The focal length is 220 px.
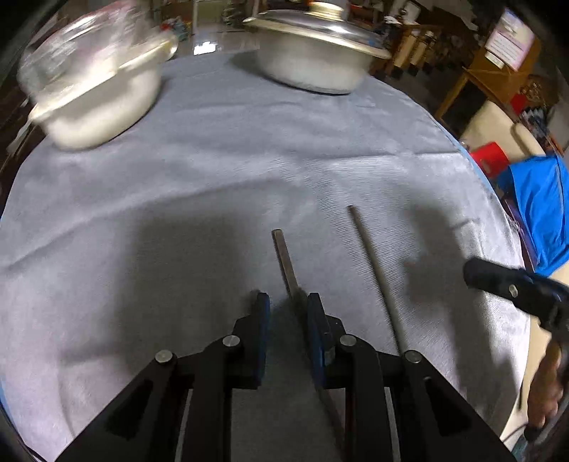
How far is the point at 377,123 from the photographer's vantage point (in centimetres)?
24.9

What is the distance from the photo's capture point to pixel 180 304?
0.384 feet

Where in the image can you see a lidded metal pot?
(313, 53)

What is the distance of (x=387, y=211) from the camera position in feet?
0.585

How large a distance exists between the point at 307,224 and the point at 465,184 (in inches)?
11.79

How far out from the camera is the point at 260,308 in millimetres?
103

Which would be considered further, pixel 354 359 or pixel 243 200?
pixel 243 200

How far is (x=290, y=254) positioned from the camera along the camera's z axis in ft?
0.472

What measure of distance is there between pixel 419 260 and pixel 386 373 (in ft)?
0.438

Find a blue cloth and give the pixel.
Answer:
(537, 206)

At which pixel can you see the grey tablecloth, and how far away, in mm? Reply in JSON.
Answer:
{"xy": [213, 185], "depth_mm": 156}

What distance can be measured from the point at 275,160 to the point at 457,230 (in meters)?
0.216

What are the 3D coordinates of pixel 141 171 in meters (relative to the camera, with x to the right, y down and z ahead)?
(-0.122, -0.062, 0.150)

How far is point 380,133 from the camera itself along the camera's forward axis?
0.236m

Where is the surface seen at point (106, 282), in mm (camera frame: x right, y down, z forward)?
(-120, 26, 110)

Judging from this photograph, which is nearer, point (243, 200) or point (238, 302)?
point (238, 302)

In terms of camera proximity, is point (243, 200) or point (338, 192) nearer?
point (243, 200)

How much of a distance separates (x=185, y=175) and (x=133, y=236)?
0.208ft

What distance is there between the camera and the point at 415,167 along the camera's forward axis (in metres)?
0.221

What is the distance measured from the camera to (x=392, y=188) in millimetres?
193
